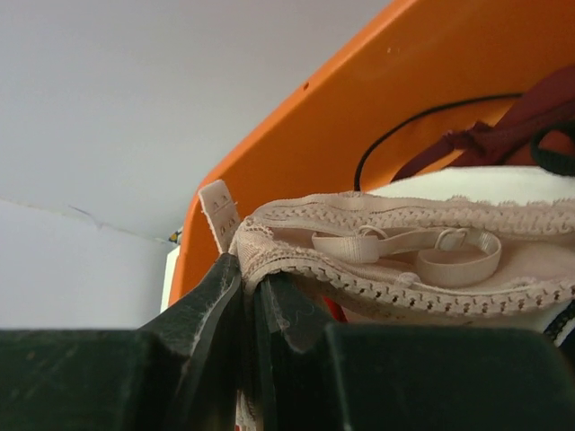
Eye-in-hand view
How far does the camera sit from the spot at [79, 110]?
0.423 metres
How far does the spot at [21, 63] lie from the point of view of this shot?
0.360 metres
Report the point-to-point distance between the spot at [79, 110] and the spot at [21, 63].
0.075 metres
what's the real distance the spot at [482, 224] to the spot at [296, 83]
0.294 metres
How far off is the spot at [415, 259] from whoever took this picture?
0.143 metres
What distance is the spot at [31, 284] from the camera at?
0.582 metres
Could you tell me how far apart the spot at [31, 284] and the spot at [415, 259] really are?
0.636 metres
